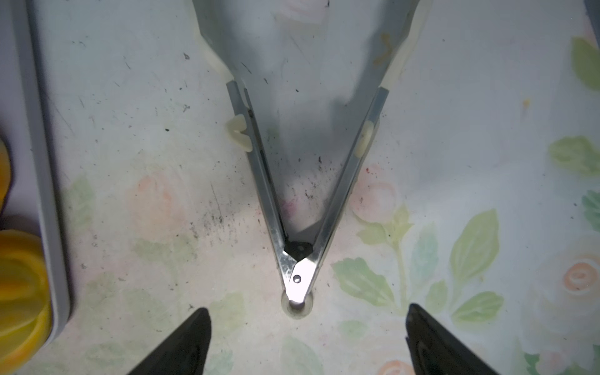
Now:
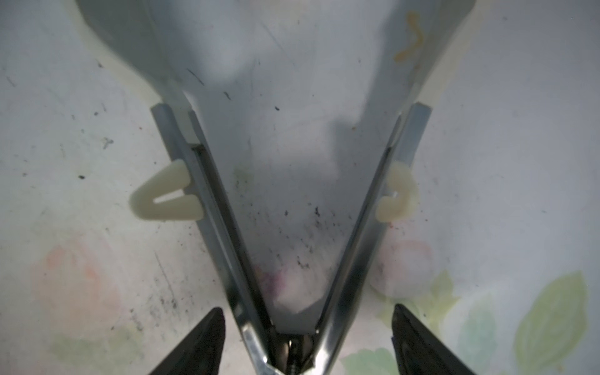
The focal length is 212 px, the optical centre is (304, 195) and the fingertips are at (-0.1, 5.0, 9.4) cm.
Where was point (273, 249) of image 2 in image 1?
[290, 184]
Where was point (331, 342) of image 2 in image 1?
[324, 237]
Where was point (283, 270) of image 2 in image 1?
[295, 199]
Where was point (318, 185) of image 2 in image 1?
[321, 141]
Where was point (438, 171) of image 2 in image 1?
[400, 135]
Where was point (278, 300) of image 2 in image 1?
[291, 220]
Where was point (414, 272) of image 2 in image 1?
[383, 204]
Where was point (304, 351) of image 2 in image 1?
[307, 249]
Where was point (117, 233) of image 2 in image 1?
[187, 169]
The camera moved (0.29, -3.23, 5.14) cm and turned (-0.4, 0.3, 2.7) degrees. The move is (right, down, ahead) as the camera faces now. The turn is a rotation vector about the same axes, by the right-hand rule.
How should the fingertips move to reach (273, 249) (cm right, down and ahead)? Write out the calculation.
Match in image 1: (290, 184)
Lens distortion: small
With the camera's turn undone = (290, 184) rotated by (0.4, -0.3, -2.7) degrees = (288, 183)
Shift in y = 183 - 249 = -66 px
Pixels from centre = 183 - 195 = -12 px
Depth = (focal length · move down - pixels from centre · move ahead) / shift = (212 · (-3.23) - (-12) · 5.14) / (-66) = (-684.76 - (-61.68)) / (-66) = -623.08 / (-66) = 9.4 cm
Right of the camera ≈ -1.4 cm
Down from the camera ≈ 2.2 cm
Offset = (right, down, depth) - fingertips = (-1.4, 2.2, 9.4) - (-0.1, 5.0, 9.4) = (-1.3, -2.8, 0.0) cm
Between the fingers? no
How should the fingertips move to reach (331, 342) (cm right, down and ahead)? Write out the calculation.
Match in image 1: (324, 237)
Lens distortion: small
With the camera's turn undone = (324, 237) rotated by (0.4, -0.3, -2.7) degrees = (325, 234)
Shift in y = 234 - 342 = -108 px
Pixels from centre = 234 - 195 = 39 px
Depth = (focal length · move down - pixels from centre · move ahead) / shift = (212 · (-3.23) - 39 · 5.14) / (-108) = (-684.76 - 200.46) / (-108) = -885.22 / (-108) = 8.2 cm
Right of the camera ≈ 1.0 cm
Down from the camera ≈ 5.3 cm
Offset = (right, down, depth) - fingertips = (1.0, 5.3, 8.2) - (-0.1, 5.0, 9.4) = (1.1, 0.3, -1.2) cm
Between the fingers? yes
